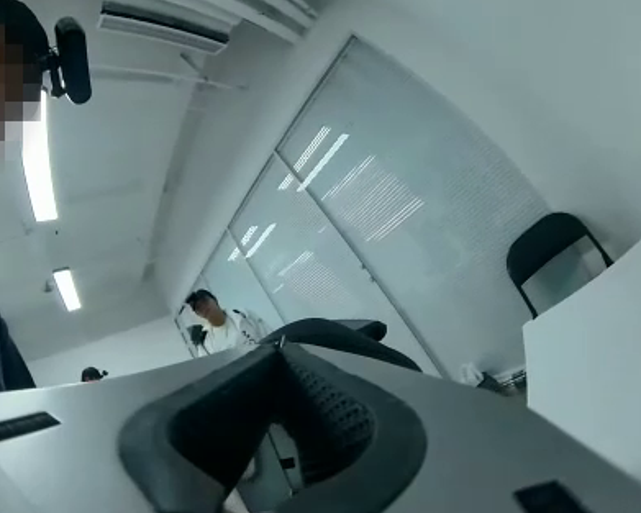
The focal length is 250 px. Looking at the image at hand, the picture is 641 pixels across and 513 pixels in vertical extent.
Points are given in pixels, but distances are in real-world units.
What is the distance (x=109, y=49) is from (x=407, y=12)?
7.279 ft

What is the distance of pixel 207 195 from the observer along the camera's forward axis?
8.764 ft

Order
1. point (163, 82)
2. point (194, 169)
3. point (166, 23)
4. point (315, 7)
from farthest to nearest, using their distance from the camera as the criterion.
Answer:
point (194, 169) → point (163, 82) → point (315, 7) → point (166, 23)

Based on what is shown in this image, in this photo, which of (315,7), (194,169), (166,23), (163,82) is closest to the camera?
(166,23)

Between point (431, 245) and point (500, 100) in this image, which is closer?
point (500, 100)

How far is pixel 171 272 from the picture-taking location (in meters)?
3.848

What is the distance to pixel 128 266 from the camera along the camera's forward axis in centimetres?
371.6

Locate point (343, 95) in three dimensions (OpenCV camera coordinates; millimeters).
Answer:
(191, -1108, 1518)

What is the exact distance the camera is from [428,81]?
1.205 meters

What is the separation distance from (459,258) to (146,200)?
3.525m

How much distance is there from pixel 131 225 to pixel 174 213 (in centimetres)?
66.6

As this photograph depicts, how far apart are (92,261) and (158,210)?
145.0cm

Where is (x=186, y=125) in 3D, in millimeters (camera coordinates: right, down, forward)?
(-1530, -1500, 2331)

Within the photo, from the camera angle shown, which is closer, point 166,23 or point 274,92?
point 166,23

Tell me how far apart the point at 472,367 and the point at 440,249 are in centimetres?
81.9

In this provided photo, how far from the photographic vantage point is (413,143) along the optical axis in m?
1.391

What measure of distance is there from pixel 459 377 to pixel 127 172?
3.703m

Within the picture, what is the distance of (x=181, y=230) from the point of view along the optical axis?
10.665 ft

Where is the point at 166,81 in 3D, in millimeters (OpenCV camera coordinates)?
(-1397, -1613, 1663)

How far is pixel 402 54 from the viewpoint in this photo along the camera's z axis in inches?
47.88

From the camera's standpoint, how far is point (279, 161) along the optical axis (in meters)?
1.976

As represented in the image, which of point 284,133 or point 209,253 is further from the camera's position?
point 209,253

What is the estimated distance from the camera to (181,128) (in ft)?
7.332
